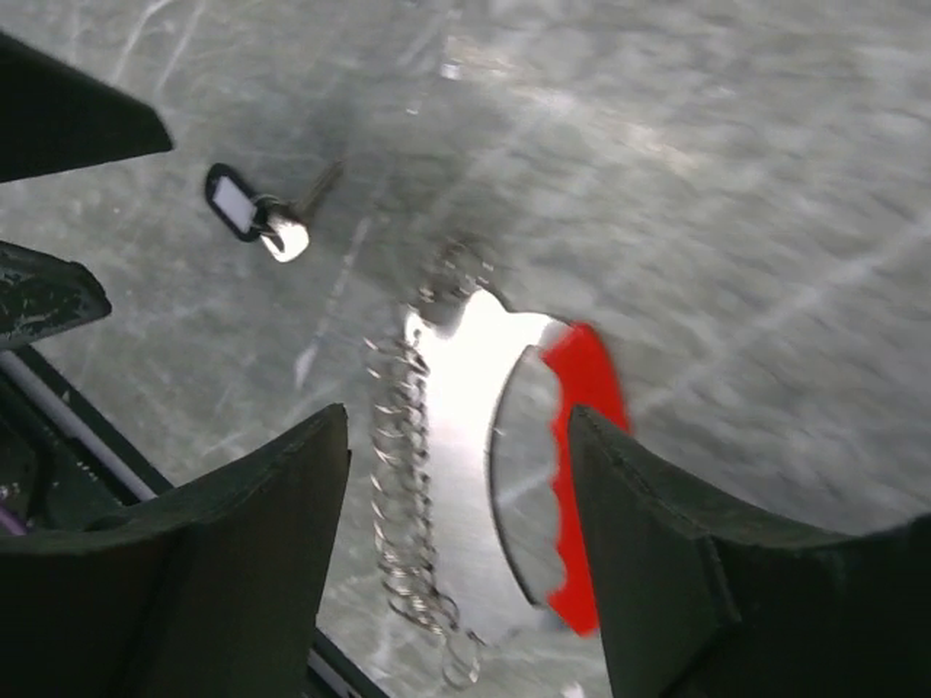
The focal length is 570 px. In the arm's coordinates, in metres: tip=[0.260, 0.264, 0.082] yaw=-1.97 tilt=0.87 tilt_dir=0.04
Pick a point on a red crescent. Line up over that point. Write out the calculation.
Red crescent: at (585, 371)
Spot straight below the gripper: (549, 377)
Gap right in the picture ~ 0.015 m
Gap up in the picture ~ 0.004 m
Picture right, in the arm's axes = (cos(yaw), sin(yaw)) = (cos(-1.97), sin(-1.97)) = (-0.389, -0.921)
Picture up, in the arm's axes = (-sin(yaw), cos(yaw)) = (0.921, -0.389)
Move = gap right * picture right + gap up * picture up = 0.015 * (-0.389, -0.921) + 0.004 * (0.921, -0.389) = (-0.002, -0.015) m
Goal = tip + move = (0.260, 0.264) + (-0.002, -0.015) = (0.258, 0.249) m
Length of the move = sqrt((-0.002)**2 + (-0.015)**2) = 0.015 m
Lined up to begin with (within 0.02 m)? 0.015 < 0.02, so yes
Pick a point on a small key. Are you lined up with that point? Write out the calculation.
Small key: at (259, 217)
Spot straight below the gripper: (549, 377)
Gap right in the picture ~ -0.132 m
Gap up in the picture ~ 0.064 m
Picture right, in the arm's axes = (cos(yaw), sin(yaw)) = (cos(-1.97), sin(-1.97)) = (-0.389, -0.921)
Picture up, in the arm's axes = (-sin(yaw), cos(yaw)) = (0.921, -0.389)
Move = gap right * picture right + gap up * picture up = -0.132 * (-0.389, -0.921) + 0.064 * (0.921, -0.389) = (0.110, 0.097) m
Goal = tip + move = (0.260, 0.264) + (0.110, 0.097) = (0.370, 0.361) m
Length of the move = sqrt(0.110**2 + 0.097**2) = 0.147 m
Lined up (within 0.02 m)? 0.147 >= 0.02, so no
